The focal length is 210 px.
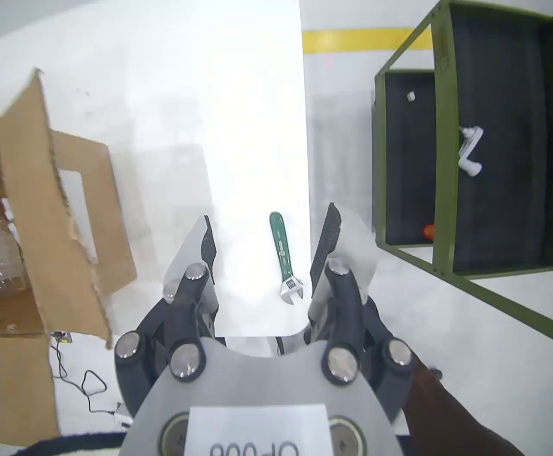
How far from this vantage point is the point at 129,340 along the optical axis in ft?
0.221

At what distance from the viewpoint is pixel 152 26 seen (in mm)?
299

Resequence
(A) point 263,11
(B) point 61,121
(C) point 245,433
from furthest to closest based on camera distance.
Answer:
1. (B) point 61,121
2. (A) point 263,11
3. (C) point 245,433

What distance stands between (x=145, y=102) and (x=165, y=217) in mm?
186

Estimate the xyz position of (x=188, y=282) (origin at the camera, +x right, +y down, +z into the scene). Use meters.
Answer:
(-0.032, 0.025, 0.084)

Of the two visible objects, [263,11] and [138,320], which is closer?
[263,11]

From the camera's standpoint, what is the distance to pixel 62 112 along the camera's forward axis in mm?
326

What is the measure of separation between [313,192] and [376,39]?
0.717m

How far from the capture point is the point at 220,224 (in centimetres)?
33.8

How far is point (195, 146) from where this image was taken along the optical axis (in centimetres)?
32.3

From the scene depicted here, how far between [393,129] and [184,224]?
0.818 metres

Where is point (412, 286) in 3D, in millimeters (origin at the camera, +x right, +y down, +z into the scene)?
(699, 316, 960)

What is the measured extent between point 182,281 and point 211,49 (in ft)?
1.183

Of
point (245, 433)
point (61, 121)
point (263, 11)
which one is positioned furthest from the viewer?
point (61, 121)

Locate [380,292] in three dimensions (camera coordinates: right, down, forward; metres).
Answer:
(0.539, 0.342, 0.970)

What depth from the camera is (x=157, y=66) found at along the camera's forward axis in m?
0.308

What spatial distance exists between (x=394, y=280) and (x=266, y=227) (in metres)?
0.912

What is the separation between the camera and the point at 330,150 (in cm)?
90.3

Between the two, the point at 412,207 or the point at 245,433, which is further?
the point at 412,207

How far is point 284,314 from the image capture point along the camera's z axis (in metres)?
0.351

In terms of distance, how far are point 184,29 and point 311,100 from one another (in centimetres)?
70.2

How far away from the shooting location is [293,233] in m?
0.331

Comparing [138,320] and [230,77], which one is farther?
[138,320]
